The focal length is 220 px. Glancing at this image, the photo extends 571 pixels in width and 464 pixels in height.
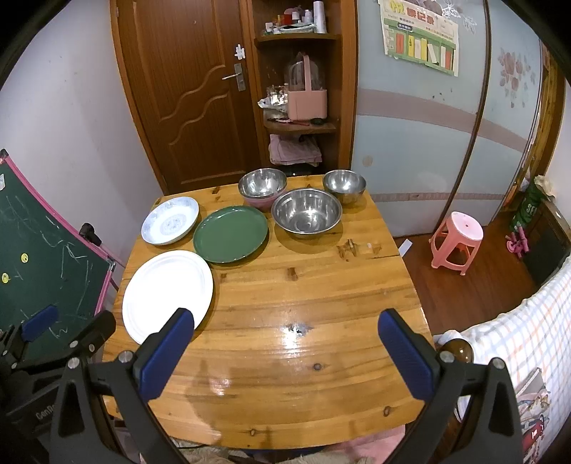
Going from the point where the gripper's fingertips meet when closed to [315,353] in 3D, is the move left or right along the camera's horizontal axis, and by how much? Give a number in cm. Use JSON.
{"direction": "right", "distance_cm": 4.6}

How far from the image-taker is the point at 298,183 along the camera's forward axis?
2.020 feet

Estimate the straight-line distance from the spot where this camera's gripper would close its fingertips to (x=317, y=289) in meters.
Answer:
0.273

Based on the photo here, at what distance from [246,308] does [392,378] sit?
280 millimetres

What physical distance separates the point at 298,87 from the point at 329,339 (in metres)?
0.936

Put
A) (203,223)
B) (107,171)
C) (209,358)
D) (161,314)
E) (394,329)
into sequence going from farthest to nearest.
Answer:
(107,171) > (203,223) > (161,314) > (209,358) > (394,329)

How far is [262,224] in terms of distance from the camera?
48.7cm

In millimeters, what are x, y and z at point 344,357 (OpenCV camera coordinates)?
(93, 178, 306)

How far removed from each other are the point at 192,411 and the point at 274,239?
383 mm

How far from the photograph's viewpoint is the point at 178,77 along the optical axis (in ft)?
3.099

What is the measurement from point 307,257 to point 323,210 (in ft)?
0.420

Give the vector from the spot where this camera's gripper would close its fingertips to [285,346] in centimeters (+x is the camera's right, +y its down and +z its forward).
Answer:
(-0.2, 12.6, 19.9)

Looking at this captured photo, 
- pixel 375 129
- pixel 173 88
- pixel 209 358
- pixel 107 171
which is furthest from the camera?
pixel 173 88

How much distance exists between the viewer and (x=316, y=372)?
296mm

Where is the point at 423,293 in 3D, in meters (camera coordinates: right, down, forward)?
(0.788, 0.271, 1.050)

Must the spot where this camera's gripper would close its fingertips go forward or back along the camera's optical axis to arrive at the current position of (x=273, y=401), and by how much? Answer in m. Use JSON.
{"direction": "forward", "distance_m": 0.140}

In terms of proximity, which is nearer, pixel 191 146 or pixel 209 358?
pixel 209 358

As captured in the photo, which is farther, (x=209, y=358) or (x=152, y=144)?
(x=152, y=144)

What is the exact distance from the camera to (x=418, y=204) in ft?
3.646

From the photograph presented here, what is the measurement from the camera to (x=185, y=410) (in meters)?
0.252

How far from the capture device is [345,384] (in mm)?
278

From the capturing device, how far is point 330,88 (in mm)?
726

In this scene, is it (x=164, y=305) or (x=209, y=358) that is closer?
(x=209, y=358)

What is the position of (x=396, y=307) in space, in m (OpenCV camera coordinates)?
(0.201, 0.113, 0.351)

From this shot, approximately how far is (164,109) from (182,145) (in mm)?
318

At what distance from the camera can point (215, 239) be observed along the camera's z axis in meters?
0.482

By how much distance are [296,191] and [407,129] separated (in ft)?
2.238
